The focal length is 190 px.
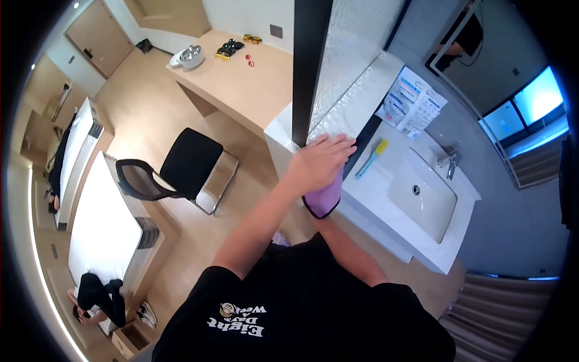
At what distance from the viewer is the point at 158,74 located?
193.6 centimetres

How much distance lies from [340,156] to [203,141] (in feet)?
3.55

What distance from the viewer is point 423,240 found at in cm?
67.1

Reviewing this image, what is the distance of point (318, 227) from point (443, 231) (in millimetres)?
717

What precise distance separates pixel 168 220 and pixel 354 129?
5.587 feet

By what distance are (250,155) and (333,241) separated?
1.20 meters

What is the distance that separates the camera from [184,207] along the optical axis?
1415 mm

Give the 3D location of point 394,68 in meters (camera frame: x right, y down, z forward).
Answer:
(0.382, -0.422, 0.520)

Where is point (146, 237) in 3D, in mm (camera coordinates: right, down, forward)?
(-1092, 416, 1033)

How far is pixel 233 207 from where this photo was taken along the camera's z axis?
149.5 cm

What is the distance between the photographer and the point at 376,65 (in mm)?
503

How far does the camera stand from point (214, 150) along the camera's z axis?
1.16 meters

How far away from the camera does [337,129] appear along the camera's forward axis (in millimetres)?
442

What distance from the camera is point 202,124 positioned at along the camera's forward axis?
163.2 cm

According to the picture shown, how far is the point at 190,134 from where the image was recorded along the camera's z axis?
1.19 m

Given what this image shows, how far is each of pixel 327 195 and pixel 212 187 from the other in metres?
1.34

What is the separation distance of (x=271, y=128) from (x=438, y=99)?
68.9cm

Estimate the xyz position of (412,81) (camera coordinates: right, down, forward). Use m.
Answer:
(0.483, -0.399, 0.546)
